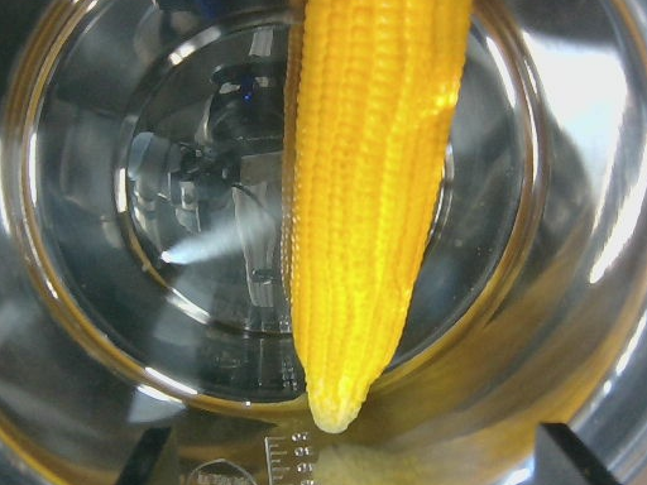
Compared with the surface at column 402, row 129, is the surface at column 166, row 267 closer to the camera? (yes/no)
No
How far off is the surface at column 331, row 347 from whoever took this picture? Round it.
20 cm
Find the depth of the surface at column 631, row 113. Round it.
16 cm
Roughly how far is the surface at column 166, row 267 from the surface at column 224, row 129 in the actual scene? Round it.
6 cm
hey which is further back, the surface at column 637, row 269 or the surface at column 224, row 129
The surface at column 224, row 129
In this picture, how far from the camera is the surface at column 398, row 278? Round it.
19 cm
